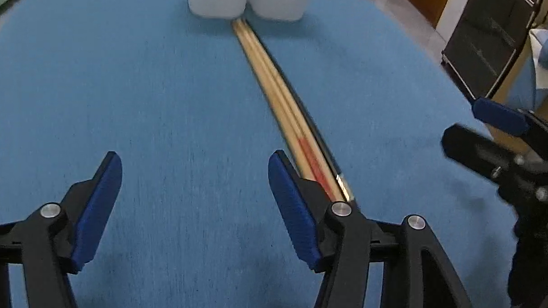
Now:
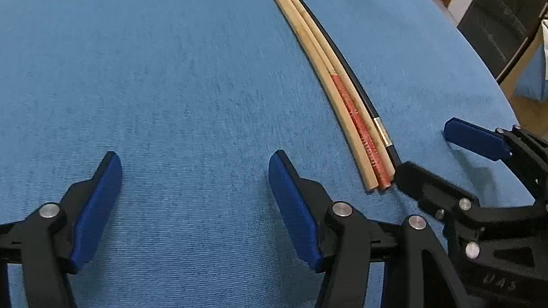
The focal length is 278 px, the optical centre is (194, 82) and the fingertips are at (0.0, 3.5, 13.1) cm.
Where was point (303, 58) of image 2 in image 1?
[274, 122]
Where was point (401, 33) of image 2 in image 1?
[375, 81]
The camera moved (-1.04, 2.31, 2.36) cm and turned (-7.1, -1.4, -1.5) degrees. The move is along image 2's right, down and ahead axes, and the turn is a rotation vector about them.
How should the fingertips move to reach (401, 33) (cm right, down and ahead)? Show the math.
Same point in image 1: (375, 81)
Lens distortion: too large to triangulate
Depth ≈ 21.2 cm
Right of the camera ≈ 20.2 cm
Down from the camera ≈ -4.8 cm
From the fingertips = (right, down, depth) - fingertips = (20.2, -4.8, 21.2) - (0.0, 3.5, 13.1) = (20.2, -8.3, 8.1) cm
Between the fingers? no
